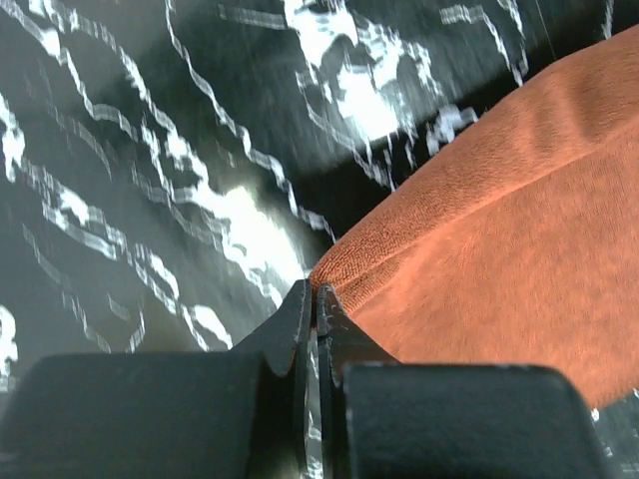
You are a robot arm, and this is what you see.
**Compute the depth of pixel (x=395, y=134) in camera coordinates. Answer in centimeters.**
It's roughly 20.8 centimetres from the lens.

**What depth does the camera see pixel (x=195, y=349) at in centimeters?**
Pixel (x=195, y=349) sits about 24.9 centimetres away.

**Pixel (x=409, y=53) or pixel (x=306, y=265), farther from camera?**
Pixel (x=306, y=265) is farther.

**From where this photo was taken, how far away is pixel (x=222, y=25) in centimeters?**
Roughly 18.2 centimetres from the viewpoint.

